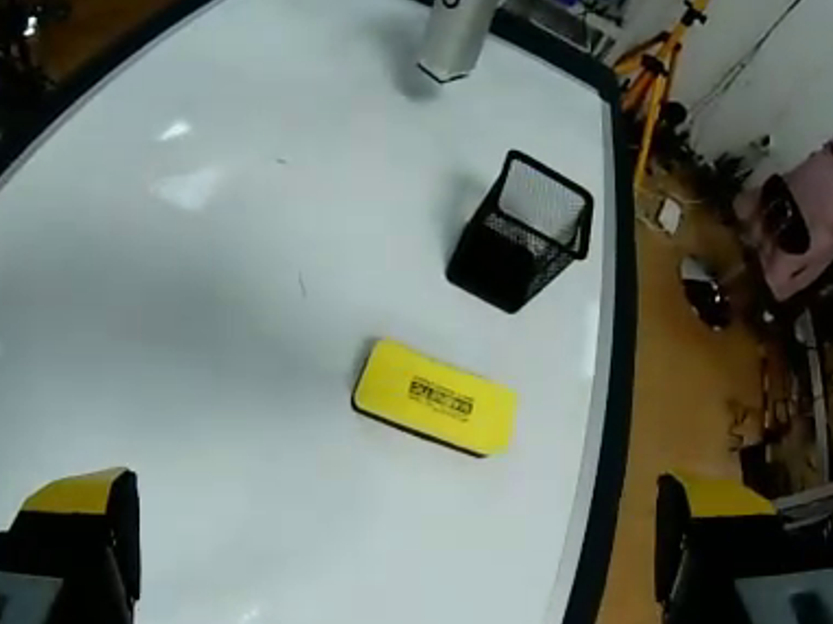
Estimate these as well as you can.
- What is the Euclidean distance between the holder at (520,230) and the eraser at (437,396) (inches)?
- 4.9 inches
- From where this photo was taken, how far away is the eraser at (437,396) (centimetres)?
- 30.2 centimetres
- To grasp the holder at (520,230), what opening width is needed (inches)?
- 3.0 inches
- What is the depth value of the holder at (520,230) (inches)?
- 12.0 inches
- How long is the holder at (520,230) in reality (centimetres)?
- 11.8 centimetres
